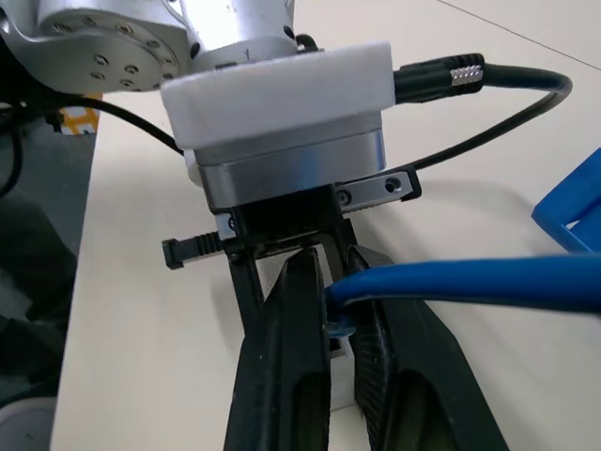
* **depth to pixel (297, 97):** 3 inches
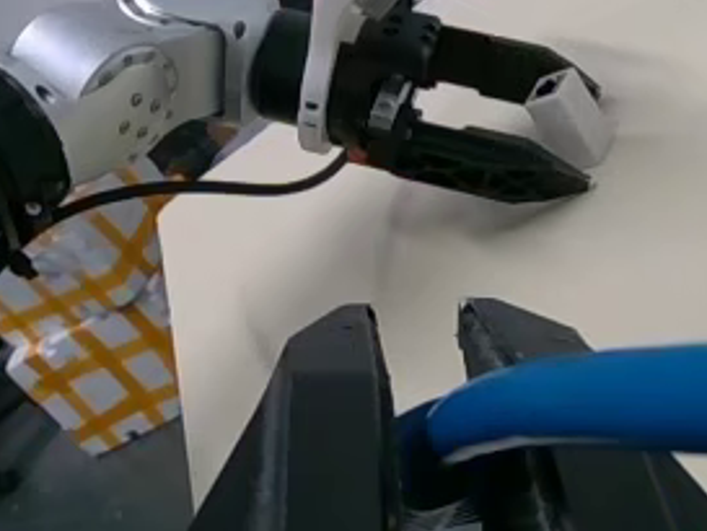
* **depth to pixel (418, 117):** 15 inches
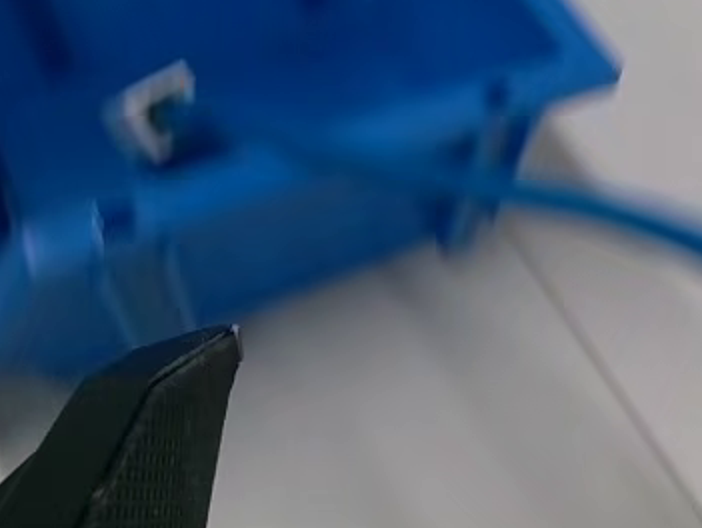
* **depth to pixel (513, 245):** 10 inches
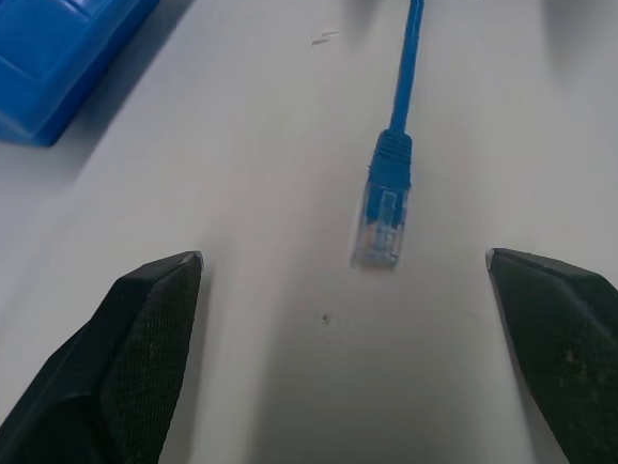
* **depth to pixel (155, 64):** 6 inches
